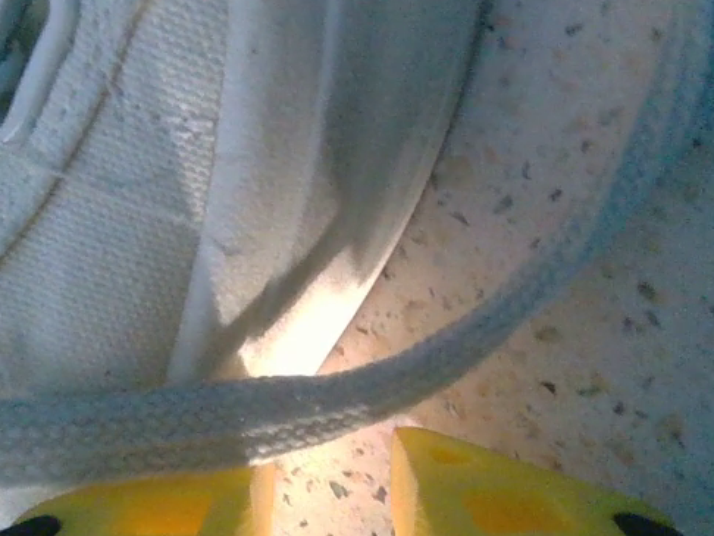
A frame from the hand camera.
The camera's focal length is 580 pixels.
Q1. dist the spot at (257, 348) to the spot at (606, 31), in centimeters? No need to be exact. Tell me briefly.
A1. The real-world distance between the spot at (257, 348) and the spot at (606, 31) is approximately 7 centimeters.

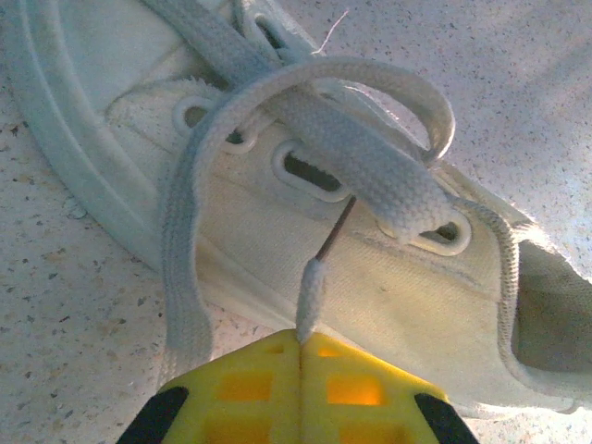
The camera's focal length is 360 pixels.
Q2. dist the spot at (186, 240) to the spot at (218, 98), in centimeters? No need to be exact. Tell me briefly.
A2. The real-world distance between the spot at (186, 240) and the spot at (218, 98) is approximately 4 centimeters.

